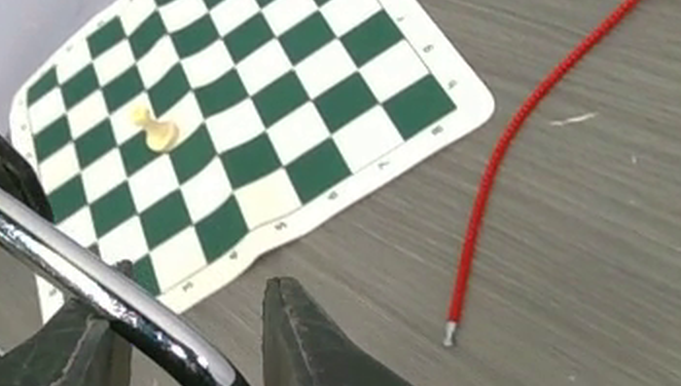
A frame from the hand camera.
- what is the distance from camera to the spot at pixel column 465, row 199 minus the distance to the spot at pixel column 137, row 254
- Around -81 millimetres
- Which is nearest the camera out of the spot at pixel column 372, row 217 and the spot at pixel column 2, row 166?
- The spot at pixel column 2, row 166
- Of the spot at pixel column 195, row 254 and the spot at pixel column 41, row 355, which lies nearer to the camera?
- The spot at pixel column 41, row 355
